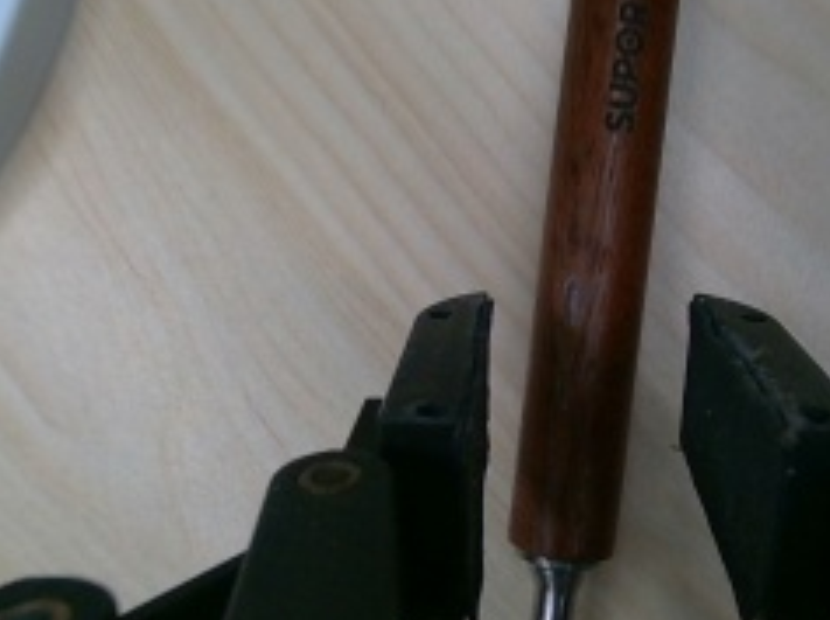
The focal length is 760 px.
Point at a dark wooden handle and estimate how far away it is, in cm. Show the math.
Location: (614, 89)
Edge pixels: (549, 211), (653, 223)
Apparent size = √((653 − 549)² + (223 − 211)²) = 105 px
True size ≈ 1.7 cm
Distance from the camera = focal length × true size ÷ apparent size = 760 × 1.7 ÷ 105 = 12.3 cm
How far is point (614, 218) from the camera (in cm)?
12.2
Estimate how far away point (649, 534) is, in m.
0.135
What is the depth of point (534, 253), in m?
0.138
